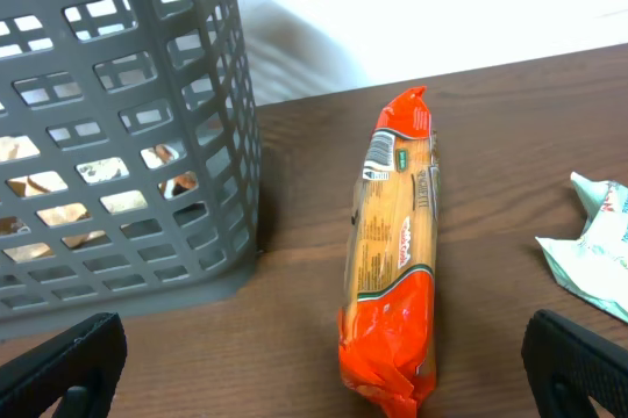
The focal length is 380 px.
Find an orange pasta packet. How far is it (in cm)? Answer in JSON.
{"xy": [387, 355], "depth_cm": 17.6}
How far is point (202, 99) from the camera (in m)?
0.208
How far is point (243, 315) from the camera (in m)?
0.287
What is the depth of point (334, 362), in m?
0.246
